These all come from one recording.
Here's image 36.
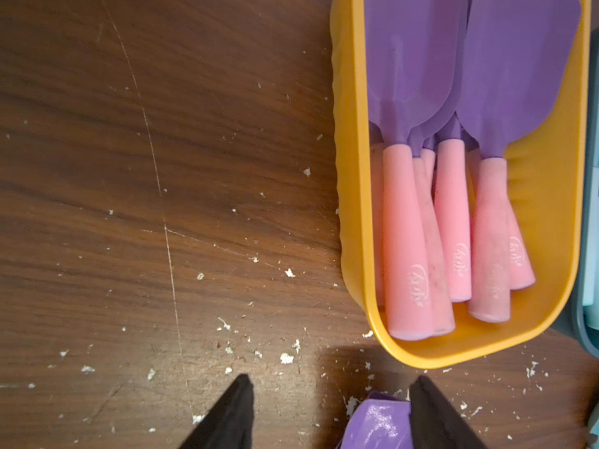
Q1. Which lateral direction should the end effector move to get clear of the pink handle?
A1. Left

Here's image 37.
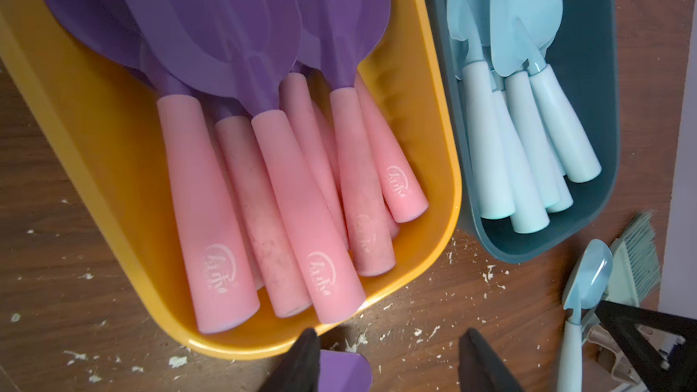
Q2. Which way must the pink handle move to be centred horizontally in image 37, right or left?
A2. Right

